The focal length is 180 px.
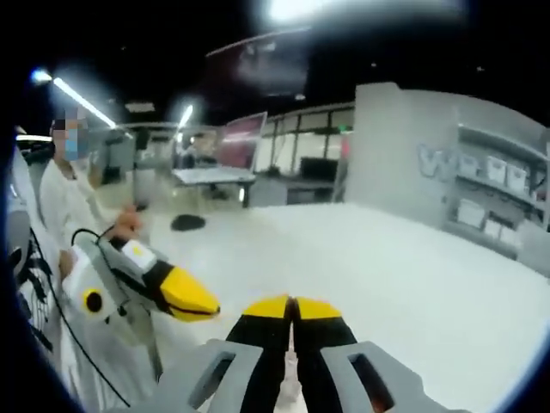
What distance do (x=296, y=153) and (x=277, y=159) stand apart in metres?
0.64

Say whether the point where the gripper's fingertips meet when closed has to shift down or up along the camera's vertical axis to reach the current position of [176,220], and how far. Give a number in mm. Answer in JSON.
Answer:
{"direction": "up", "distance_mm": 35}

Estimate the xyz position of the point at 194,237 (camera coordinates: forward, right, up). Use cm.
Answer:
(40.7, -22.8, -5.9)

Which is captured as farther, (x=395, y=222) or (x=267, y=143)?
(x=267, y=143)

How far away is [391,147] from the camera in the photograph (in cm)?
241.2

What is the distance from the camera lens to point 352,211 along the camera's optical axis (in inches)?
38.87

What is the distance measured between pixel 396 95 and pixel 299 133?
2.57 m

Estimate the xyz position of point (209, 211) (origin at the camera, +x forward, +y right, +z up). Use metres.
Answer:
(0.634, -0.288, 0.010)

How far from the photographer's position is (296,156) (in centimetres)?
437.0

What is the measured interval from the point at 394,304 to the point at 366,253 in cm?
20.9

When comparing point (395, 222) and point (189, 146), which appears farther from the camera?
point (189, 146)

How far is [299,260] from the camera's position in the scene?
0.38 m

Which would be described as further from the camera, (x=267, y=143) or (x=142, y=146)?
(x=267, y=143)

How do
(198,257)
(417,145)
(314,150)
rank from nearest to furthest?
(198,257) → (417,145) → (314,150)

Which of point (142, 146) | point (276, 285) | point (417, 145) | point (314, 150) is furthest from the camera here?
point (314, 150)

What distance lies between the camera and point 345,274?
34.3cm

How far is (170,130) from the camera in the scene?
3.80m

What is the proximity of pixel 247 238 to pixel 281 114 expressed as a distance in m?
4.84

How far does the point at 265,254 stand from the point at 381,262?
28.9 centimetres

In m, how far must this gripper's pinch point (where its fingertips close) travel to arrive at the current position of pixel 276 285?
0.18

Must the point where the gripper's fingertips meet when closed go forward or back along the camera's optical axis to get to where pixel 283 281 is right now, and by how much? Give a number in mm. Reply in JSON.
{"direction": "forward", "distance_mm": 175}

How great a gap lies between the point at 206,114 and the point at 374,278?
5.29 metres

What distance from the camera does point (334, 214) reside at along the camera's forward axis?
2.796 ft

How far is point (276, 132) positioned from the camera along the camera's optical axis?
183.00 inches

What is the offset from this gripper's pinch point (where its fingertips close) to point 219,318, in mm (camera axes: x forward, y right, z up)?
(69, -98, -80)

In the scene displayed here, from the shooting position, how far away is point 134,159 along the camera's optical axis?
8.297ft

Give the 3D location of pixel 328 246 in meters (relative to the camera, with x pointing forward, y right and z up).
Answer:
(0.472, 0.111, -0.087)
